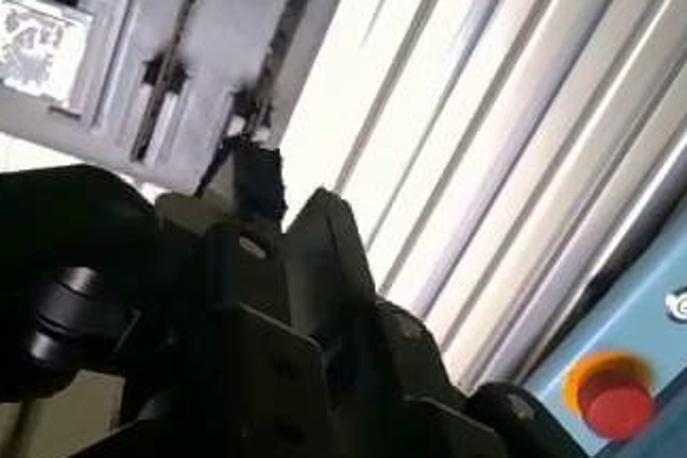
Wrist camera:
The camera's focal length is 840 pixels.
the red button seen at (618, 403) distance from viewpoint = 34 centimeters
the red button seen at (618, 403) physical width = 3 centimeters
